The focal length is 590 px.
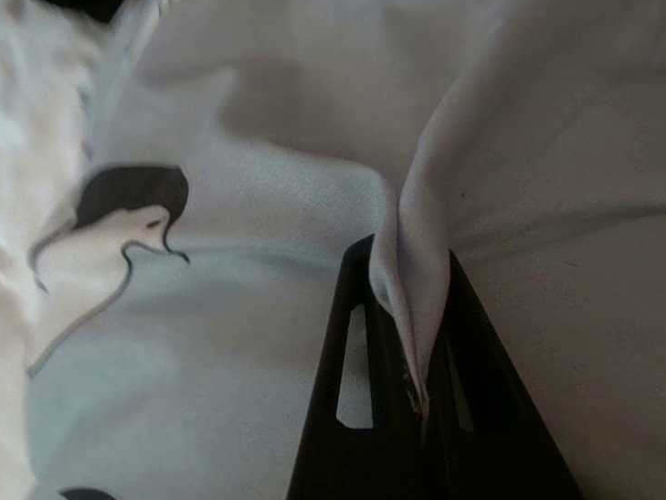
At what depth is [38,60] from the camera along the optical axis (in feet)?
1.81

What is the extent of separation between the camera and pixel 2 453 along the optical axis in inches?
17.68

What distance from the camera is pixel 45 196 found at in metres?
0.50

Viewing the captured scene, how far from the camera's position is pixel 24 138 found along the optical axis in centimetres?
53.3

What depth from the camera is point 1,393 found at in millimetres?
466

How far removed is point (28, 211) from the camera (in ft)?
1.66

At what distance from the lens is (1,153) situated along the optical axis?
1.765 ft

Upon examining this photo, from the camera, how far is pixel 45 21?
0.56 metres

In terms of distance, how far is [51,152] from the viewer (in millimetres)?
514
